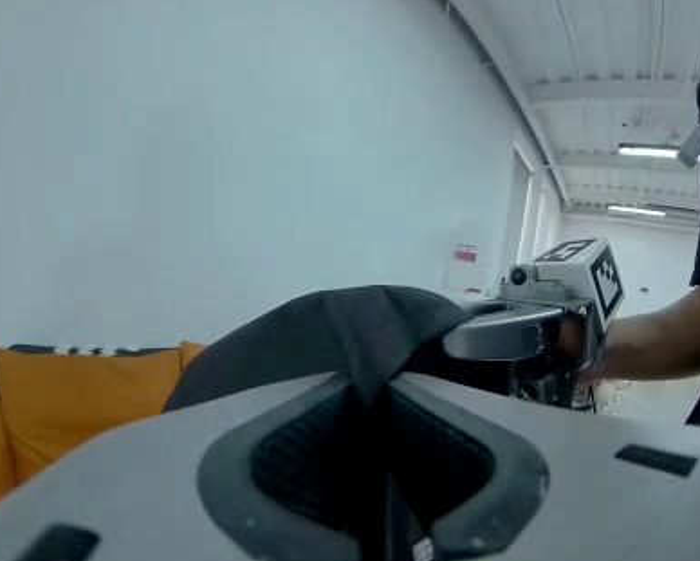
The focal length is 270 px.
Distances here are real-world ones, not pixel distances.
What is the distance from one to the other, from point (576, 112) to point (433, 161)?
230.0cm

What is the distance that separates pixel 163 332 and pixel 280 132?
0.75 m

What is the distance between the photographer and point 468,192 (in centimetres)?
175.1

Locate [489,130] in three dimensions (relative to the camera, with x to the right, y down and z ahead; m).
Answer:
(1.136, -1.194, 1.831)

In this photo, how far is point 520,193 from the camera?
2.97 meters

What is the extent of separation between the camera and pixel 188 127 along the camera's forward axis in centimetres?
65.8

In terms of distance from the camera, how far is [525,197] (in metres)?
3.18

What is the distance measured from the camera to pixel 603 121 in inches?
77.71

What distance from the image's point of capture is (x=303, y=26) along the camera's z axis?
75.9 centimetres

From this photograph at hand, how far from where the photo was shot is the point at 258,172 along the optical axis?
0.83 m

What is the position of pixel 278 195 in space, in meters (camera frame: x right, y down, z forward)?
(-0.250, -0.290, 0.898)

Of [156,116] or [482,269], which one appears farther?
[482,269]

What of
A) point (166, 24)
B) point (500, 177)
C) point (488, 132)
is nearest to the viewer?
point (166, 24)

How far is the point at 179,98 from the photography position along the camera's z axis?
0.61 m

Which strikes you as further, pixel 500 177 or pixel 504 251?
pixel 504 251

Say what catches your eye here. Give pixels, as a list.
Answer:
- dark bag (327, 321)

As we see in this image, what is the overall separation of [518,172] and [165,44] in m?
3.54

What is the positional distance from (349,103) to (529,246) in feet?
12.16
